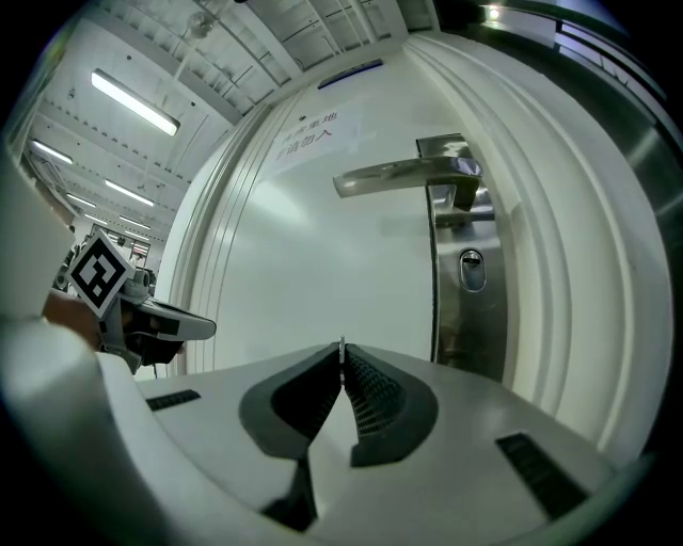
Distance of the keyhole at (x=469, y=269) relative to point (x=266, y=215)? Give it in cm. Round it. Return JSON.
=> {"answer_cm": 36}
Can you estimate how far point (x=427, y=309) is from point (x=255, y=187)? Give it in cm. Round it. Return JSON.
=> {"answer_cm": 49}
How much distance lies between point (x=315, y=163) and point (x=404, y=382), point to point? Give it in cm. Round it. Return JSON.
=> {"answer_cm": 36}
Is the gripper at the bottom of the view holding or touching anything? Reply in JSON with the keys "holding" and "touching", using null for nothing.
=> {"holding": null, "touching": null}
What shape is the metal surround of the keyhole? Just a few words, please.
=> A rounded, upright oval
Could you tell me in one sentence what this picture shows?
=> A fisheye view shows a two-fingered gripper in front of a closed white door with a metal lever handle and a paper sign with red Chinese writing, while another device with a black-and-white square marker is visible on the left.
